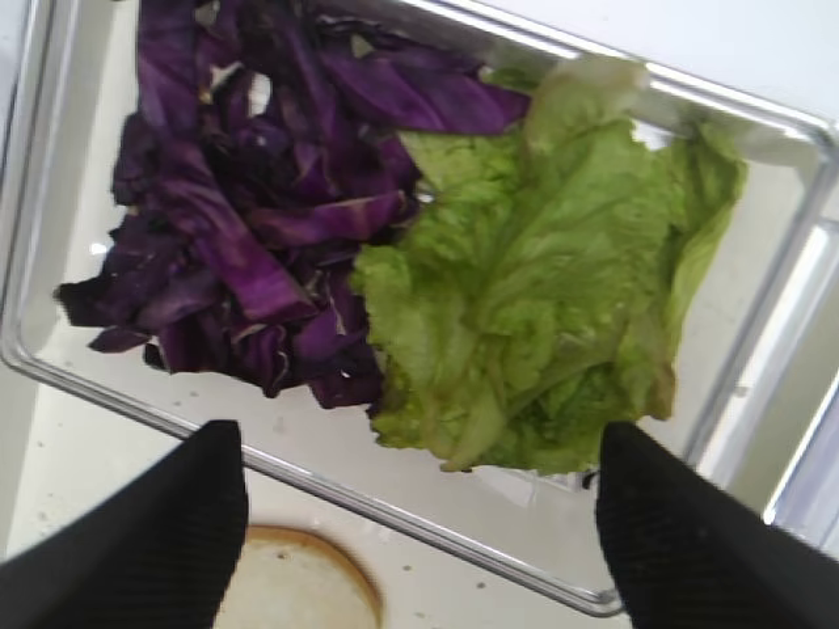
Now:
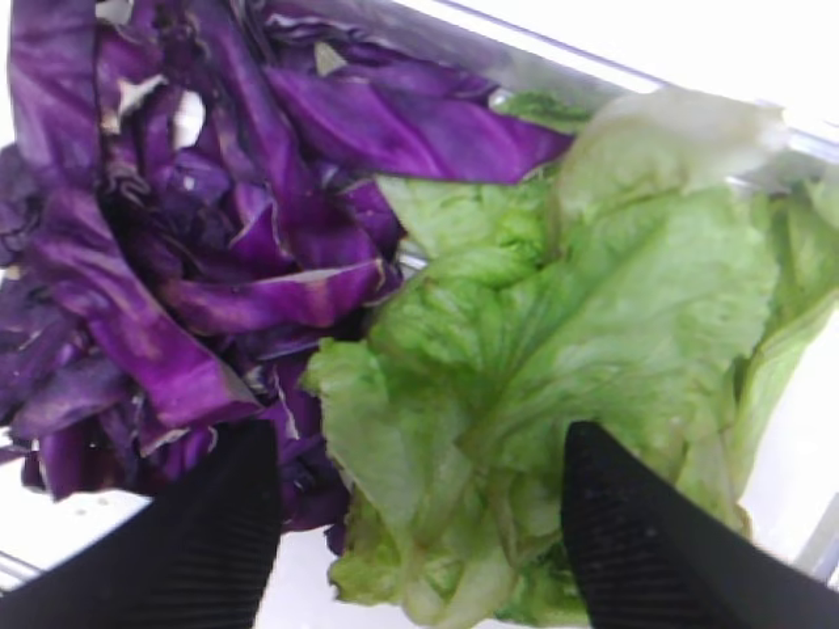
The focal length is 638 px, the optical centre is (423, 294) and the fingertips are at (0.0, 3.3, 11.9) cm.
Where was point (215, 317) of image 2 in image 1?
[286, 234]
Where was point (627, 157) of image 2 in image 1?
[567, 107]
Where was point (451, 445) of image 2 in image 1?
[457, 325]
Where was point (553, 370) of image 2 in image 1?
[524, 255]
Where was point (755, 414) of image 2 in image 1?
[679, 300]
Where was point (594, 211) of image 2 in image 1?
[551, 148]
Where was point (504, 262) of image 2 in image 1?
[491, 191]
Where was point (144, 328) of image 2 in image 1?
[235, 243]
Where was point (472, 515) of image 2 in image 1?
[474, 380]
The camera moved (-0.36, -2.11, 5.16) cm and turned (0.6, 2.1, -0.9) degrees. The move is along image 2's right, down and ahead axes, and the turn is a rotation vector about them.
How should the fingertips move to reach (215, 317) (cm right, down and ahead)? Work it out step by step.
Same point in image 1: (286, 234)
Lens distortion: small
With the camera's turn undone = (286, 234) rotated by (-0.6, -2.1, 0.9) degrees = (262, 238)
Disparity in y = 238 − 317 = -79 px
Pixels from centre = 238 − 294 = -56 px
Depth = (focal length × move down − pixels from centre × move ahead) ÷ disparity = (638 × (-2.11) − (-56) × 5.16) ÷ (-79) = (-1346.18 − (-288.96)) ÷ (-79) = -1057.22 ÷ (-79) = 13.4 cm
Right of the camera = (x − centre x) × depth ÷ focal length = (215 − 423) × 13.4 ÷ 638 = -4.4 cm
Down from the camera = (y − centre y) × depth ÷ focal length = (317 − 294) × 13.4 ÷ 638 = 0.5 cm
From the fingertips = (right, down, depth) − fingertips = (-4.4, 0.5, 13.4) − (0.0, 3.3, 11.9) = (-4.4, -2.8, 1.5) cm
Is that point where the fingertips would close? no
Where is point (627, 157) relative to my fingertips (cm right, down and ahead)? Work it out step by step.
Same point in image 1: (567, 107)
Lens distortion: small
With the camera's turn undone = (567, 107) rotated by (-0.6, -2.1, 0.9) degrees = (545, 118)
Disparity in x = 545 − 627 = -82 px
Pixels from centre = 545 − 423 = 122 px
Depth = (focal length × move right − pixels from centre × move ahead) ÷ disparity = (638 × (-0.36) − 122 × 5.16) ÷ (-82) = (-229.68 − 629.52) ÷ (-82) = -859.2 ÷ (-82) = 10.5 cm
Right of the camera = (x − centre x) × depth ÷ focal length = (627 − 423) × 10.5 ÷ 638 = 3.4 cm
Down from the camera = (y − centre y) × depth ÷ focal length = (157 − 294) × 10.5 ÷ 638 = -2.3 cm
From the fingertips = (right, down, depth) − fingertips = (3.4, -2.3, 10.5) − (0.0, 3.3, 11.9) = (3.4, -5.6, -1.4) cm
Is that point where the fingertips would close? no
